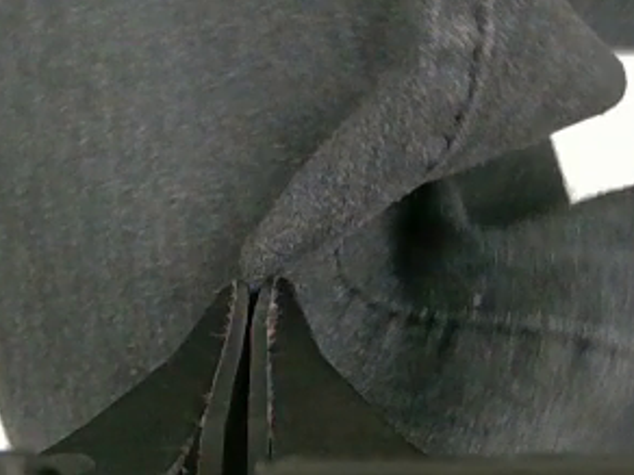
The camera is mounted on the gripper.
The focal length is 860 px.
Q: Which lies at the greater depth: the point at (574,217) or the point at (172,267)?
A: point at (574,217)
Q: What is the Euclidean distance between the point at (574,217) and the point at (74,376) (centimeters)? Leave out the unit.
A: 11
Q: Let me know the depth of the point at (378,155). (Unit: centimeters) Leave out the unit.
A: 15
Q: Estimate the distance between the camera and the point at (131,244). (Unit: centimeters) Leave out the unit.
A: 17
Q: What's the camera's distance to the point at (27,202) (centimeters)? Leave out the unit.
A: 18
